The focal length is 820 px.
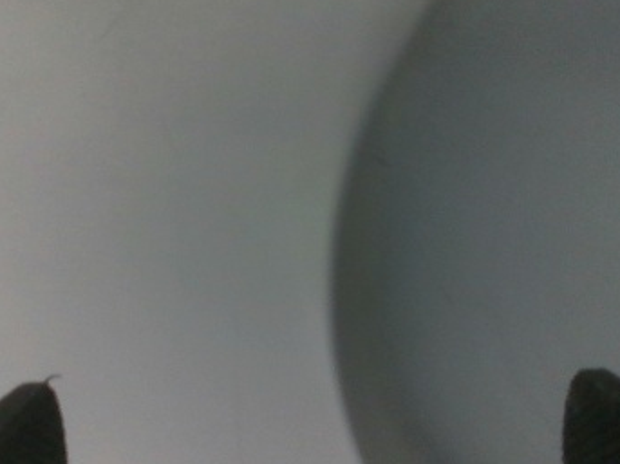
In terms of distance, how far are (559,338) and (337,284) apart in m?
0.05

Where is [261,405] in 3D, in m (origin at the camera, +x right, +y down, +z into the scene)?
(-0.011, 0.039, 0.185)

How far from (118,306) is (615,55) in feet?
0.40

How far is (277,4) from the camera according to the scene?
0.564ft

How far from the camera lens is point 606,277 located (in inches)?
7.41

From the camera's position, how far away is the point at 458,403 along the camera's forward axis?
0.619ft

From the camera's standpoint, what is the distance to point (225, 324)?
18.0 centimetres

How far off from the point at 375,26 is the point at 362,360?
0.07m

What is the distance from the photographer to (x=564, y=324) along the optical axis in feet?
0.62

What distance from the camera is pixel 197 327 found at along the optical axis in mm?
180

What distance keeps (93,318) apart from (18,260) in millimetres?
20

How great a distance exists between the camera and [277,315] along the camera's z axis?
0.18 m

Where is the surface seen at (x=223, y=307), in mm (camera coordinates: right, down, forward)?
(-19, 17, 180)

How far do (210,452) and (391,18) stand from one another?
0.10 m

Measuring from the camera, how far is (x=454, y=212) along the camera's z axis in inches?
7.18

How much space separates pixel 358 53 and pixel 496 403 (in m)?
0.09

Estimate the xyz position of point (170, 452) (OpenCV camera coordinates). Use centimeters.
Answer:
(-3.1, 5.0, 18.4)

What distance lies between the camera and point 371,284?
18.3 cm
